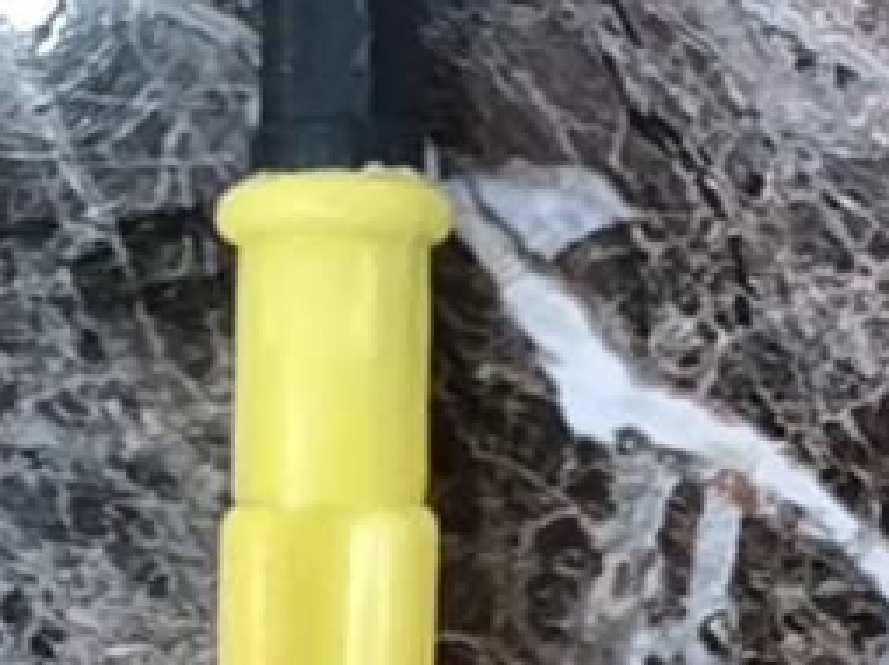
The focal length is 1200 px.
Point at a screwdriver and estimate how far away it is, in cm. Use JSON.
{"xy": [337, 218], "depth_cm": 8.8}
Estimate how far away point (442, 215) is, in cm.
9.1
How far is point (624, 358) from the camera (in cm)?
10.3
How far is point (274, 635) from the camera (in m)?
0.08
